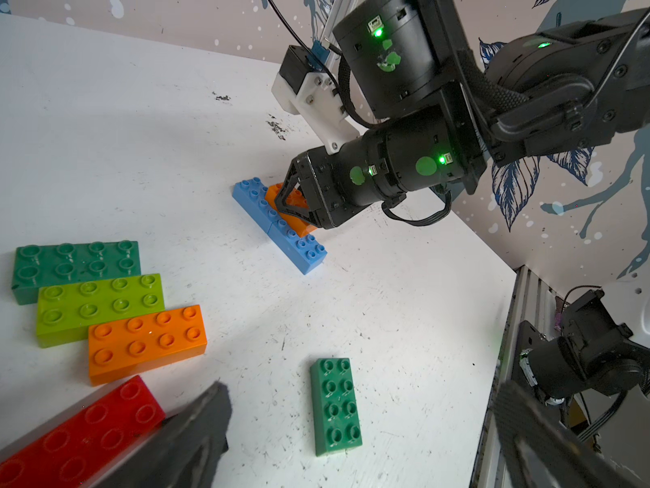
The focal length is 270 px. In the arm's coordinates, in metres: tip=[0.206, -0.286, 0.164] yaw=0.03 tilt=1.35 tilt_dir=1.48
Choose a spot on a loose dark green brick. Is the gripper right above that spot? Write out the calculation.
Loose dark green brick: at (336, 408)
Spot straight below the gripper: (252, 479)
Gap right in the image ≈ 0.049 m
Gap up in the image ≈ 0.043 m
Image right, in the arm's axes = (cos(yaw), sin(yaw)) = (cos(0.03), sin(0.03)) = (1.000, 0.030)
Image up, in the arm's axes = (-sin(yaw), cos(yaw)) = (-0.030, 1.000)
Move = gap right × image right + gap up × image up = 0.049 × (1.000, 0.030) + 0.043 × (-0.030, 1.000) = (0.048, 0.044) m
Target = tip + move = (0.206, -0.286) + (0.048, 0.044) = (0.254, -0.242) m
Distance to move = √(0.048² + 0.044²) = 0.065 m
Lined up (within 0.02 m)? 0.065 ≥ 0.02, so no
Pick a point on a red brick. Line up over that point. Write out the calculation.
Red brick: at (78, 434)
Spot straight below the gripper: (252, 479)
Gap right in the image ≈ -0.099 m
Gap up in the image ≈ 0.006 m
Image right, in the arm's axes = (cos(yaw), sin(yaw)) = (cos(0.03), sin(0.03)) = (1.000, 0.030)
Image up, in the arm's axes = (-sin(yaw), cos(yaw)) = (-0.030, 1.000)
Move = gap right × image right + gap up × image up = -0.099 × (1.000, 0.030) + 0.006 × (-0.030, 1.000) = (-0.099, 0.003) m
Target = tip + move = (0.206, -0.286) + (-0.099, 0.003) = (0.107, -0.283) m
Distance to move = √((-0.099)² + 0.003²) = 0.099 m
Already lined up (within 0.02 m)? 0.099 ≥ 0.02, so no
